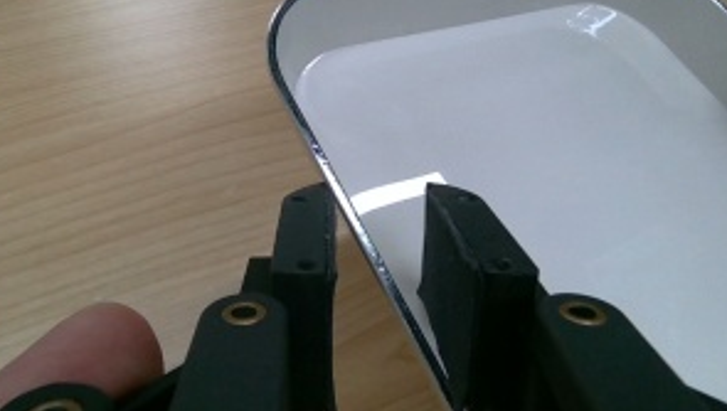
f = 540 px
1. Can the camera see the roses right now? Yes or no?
no
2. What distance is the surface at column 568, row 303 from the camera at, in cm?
around 7.4 cm
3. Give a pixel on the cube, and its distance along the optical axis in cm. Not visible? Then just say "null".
null
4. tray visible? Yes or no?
yes
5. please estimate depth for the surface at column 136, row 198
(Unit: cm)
around 18.7 cm
